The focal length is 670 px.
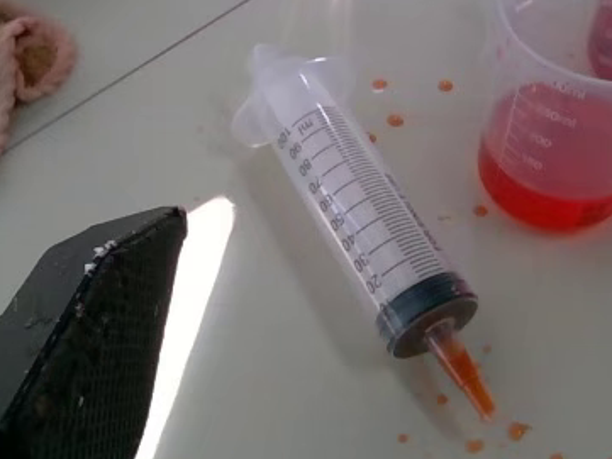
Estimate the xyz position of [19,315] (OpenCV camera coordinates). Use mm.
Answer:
(-29, 9, 70)

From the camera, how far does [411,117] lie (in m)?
0.31

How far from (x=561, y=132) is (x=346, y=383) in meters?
0.12

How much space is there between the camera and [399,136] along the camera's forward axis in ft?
1.00

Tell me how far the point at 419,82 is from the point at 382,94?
0.02m

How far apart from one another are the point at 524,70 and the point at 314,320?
0.12m

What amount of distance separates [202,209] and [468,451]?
0.14m

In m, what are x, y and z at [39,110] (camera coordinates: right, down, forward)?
(-0.129, -0.058, 0.332)

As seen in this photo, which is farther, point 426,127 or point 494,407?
point 426,127

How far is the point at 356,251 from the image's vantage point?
24.0 centimetres

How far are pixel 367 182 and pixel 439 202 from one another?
0.05m

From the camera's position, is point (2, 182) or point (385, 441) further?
point (2, 182)

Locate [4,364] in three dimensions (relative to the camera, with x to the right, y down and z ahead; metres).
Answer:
(-0.027, 0.012, 0.064)

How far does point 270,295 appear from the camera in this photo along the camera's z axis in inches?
10.49

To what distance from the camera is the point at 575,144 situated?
23.1 cm

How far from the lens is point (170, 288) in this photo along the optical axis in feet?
0.32

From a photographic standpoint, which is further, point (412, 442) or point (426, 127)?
point (426, 127)

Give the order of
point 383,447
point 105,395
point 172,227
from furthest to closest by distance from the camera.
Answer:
point 383,447
point 172,227
point 105,395

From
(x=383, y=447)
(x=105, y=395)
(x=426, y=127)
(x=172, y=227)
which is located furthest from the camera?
(x=426, y=127)

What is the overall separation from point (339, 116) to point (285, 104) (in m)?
0.03

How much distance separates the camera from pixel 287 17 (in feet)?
1.17

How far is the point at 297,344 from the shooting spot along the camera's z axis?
25.3 cm

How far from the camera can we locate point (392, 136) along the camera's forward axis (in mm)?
305
